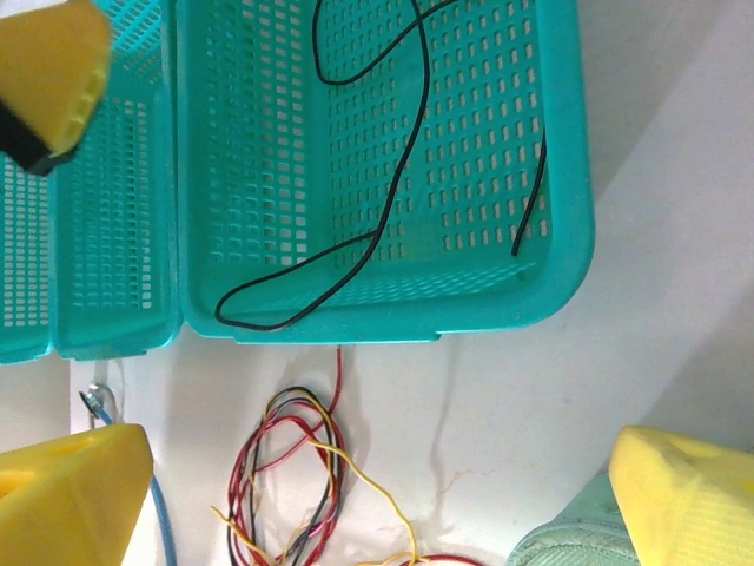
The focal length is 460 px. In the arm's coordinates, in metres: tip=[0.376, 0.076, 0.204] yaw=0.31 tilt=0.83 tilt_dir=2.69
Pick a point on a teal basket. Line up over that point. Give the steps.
Teal basket: pixel (289, 156)
Going straight down, the gripper lands at: (605, 369)
Error right in the image ≈ -0.219 m
Error up in the image ≈ 0.152 m
Image right, in the arm's axes = (cos(yaw), sin(yaw)) = (cos(0.31), sin(0.31)) = (0.952, 0.305)
Image up, in the arm's axes = (-sin(yaw), cos(yaw)) = (-0.305, 0.952)
Move = error right * image right + error up * image up = -0.219 * (0.952, 0.305) + 0.152 * (-0.305, 0.952) = (-0.255, 0.078) m
Goal = tip + move = (0.376, 0.076) + (-0.255, 0.078) = (0.121, 0.154) m
Length of the move = sqrt((-0.255)^2 + 0.078^2) = 0.267 m
Lined up already (within 0.02 m)? 0.267 >= 0.02, so no
